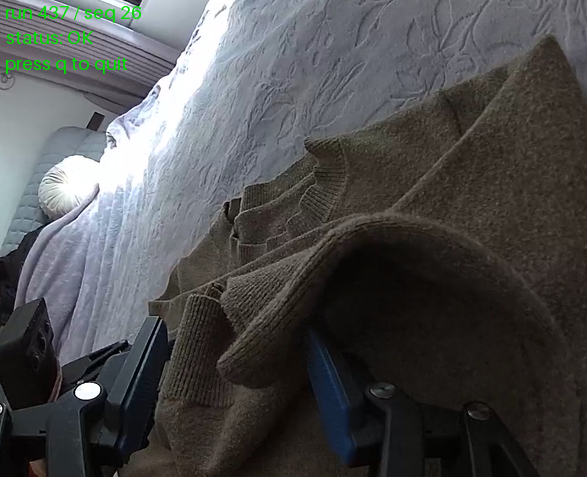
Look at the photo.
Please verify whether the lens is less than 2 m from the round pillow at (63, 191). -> yes
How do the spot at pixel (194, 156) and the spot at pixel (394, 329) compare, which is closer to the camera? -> the spot at pixel (394, 329)
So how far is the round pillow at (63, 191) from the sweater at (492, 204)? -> 1.627 m
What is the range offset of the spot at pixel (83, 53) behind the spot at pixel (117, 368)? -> 1.529 m
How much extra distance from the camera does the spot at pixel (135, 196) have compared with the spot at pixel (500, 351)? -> 0.894 m
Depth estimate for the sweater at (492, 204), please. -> 0.113 m
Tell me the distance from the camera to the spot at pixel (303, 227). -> 0.236 m
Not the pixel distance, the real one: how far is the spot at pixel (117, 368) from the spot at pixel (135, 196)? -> 1.030 m
